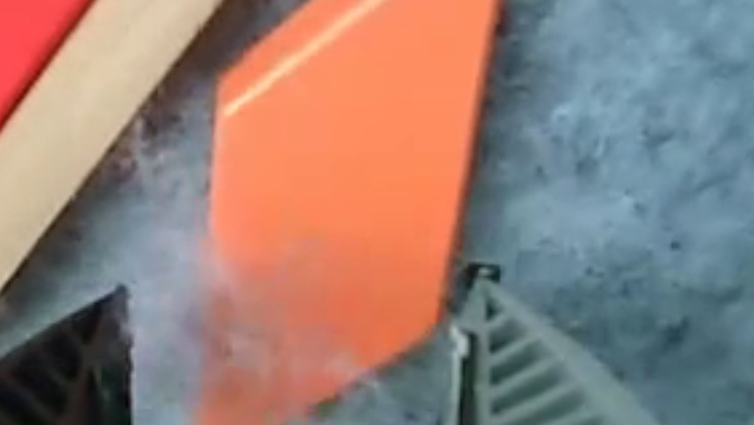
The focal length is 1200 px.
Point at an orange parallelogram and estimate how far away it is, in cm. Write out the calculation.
Location: (351, 110)
Opposite edges: (214, 142), (464, 189)
Apparent size = √((464 − 214)² + (189 − 142)²) = 254 px
True size ≈ 2.5 cm
Distance = focal length × true size / apparent size = 1200 × 2.5 / 254 = 11.8 cm
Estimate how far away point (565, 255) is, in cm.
13.1
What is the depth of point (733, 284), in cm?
13.2
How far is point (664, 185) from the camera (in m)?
0.126
